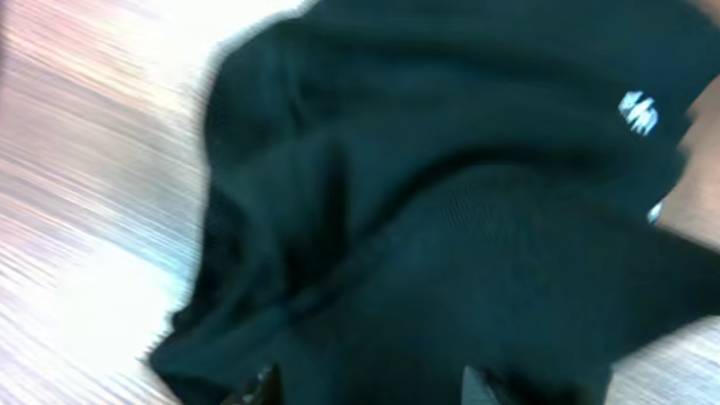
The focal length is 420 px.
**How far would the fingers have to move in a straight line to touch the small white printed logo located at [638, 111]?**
0.122 meters, roughly.

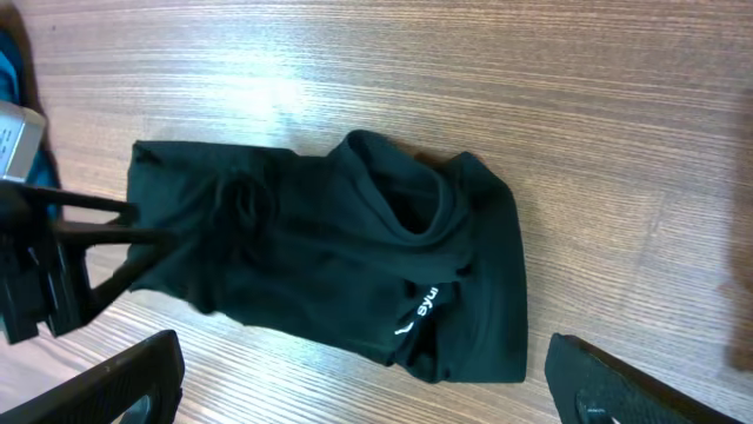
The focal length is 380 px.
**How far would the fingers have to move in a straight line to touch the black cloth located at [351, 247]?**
0.235 meters, roughly.

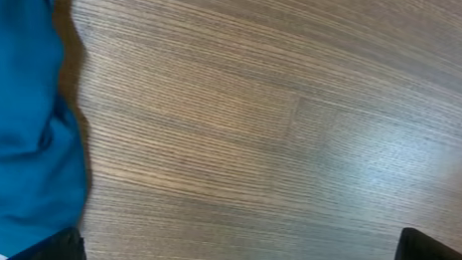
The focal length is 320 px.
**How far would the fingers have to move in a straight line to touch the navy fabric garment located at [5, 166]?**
0.167 meters, roughly.

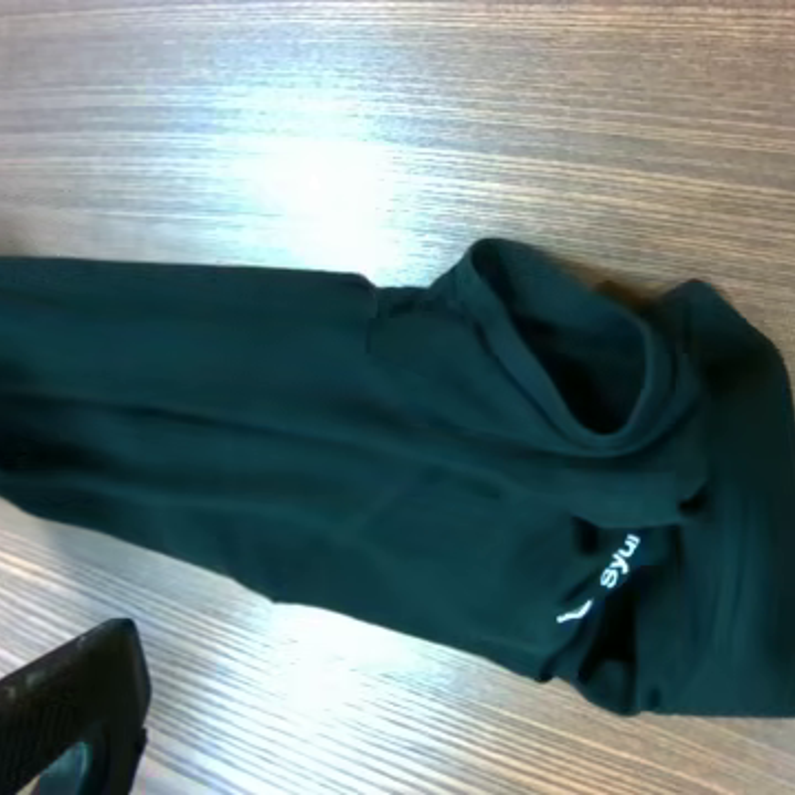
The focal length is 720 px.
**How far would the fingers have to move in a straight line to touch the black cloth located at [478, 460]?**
0.234 meters, roughly.

